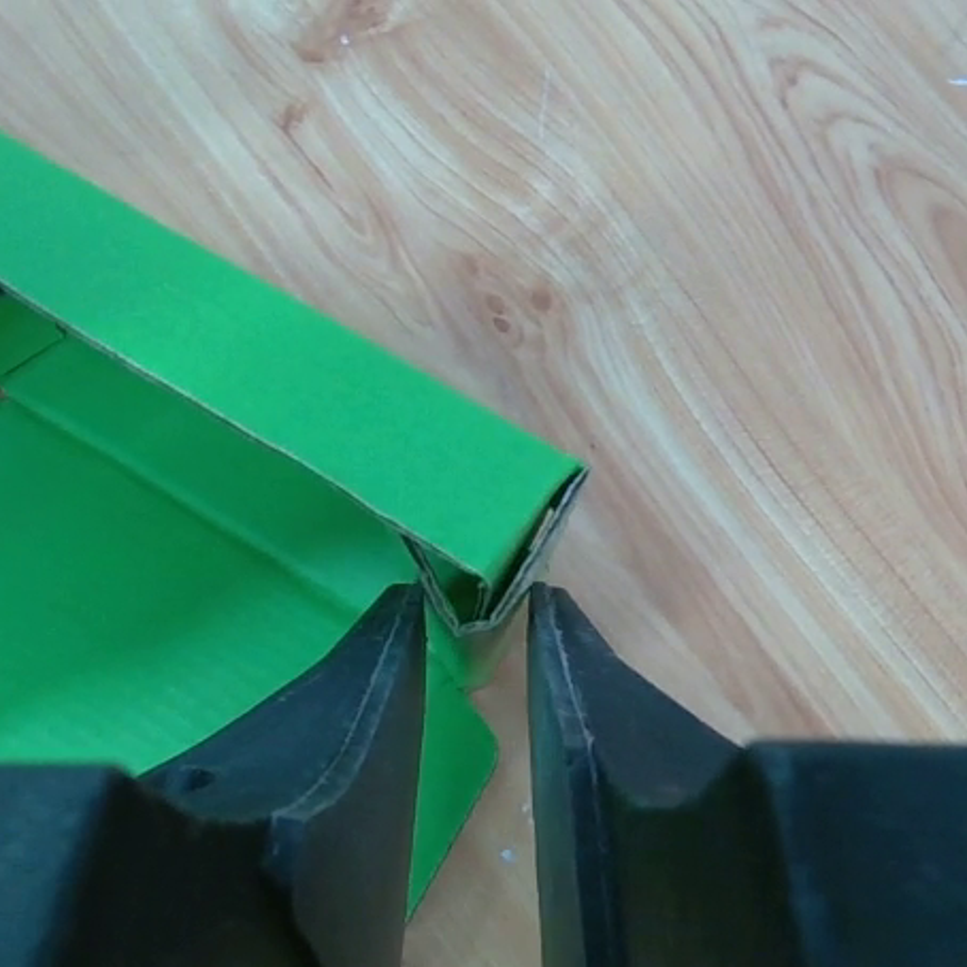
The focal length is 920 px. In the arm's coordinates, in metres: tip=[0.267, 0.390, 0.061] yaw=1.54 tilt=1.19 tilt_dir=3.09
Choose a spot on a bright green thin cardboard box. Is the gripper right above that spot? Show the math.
Bright green thin cardboard box: at (39, 571)
Going straight down, the gripper lands at: (435, 614)
Error right in the picture ~ -0.084 m
Error up in the picture ~ 0.016 m
Picture right, in the arm's axes = (cos(yaw), sin(yaw)) = (cos(1.54), sin(1.54)) = (0.031, 1.000)
Picture up, in the arm's axes = (-sin(yaw), cos(yaw)) = (-1.000, 0.031)
Move = error right * picture right + error up * picture up = -0.084 * (0.031, 1.000) + 0.016 * (-1.000, 0.031) = (-0.019, -0.084) m
Goal = tip + move = (0.267, 0.390) + (-0.019, -0.084) = (0.248, 0.306) m
Length of the move = sqrt((-0.019)**2 + (-0.084)**2) = 0.086 m
Lined up (within 0.02 m)? 0.086 >= 0.02, so no
